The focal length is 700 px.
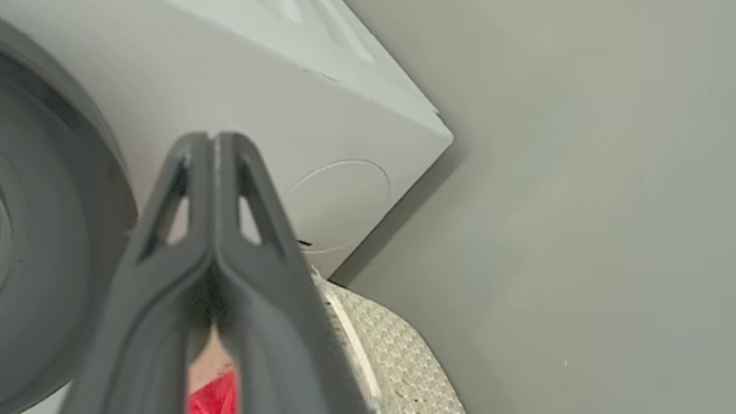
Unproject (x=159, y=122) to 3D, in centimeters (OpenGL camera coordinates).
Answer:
(-14.5, 6.1, -47.9)

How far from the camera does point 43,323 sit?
1.745 feet

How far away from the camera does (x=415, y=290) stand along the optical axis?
0.655m

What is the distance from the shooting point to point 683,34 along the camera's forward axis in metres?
0.583

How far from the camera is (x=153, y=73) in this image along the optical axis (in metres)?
0.455

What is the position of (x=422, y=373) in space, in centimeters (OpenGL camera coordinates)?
(3.7, -12.0, -55.8)

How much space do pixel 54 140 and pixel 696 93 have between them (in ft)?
1.490

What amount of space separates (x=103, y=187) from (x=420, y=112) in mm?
259

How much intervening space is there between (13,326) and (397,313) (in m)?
0.331

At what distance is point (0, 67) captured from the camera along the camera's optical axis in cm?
36.7

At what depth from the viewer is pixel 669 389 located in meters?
0.508

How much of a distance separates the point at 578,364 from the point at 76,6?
1.389 feet

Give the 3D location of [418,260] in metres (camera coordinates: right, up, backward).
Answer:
(0.041, -0.044, -0.649)

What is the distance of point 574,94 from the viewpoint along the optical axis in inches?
24.83

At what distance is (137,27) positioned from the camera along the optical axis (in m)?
0.431

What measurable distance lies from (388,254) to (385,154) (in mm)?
113

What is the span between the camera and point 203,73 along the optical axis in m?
0.468
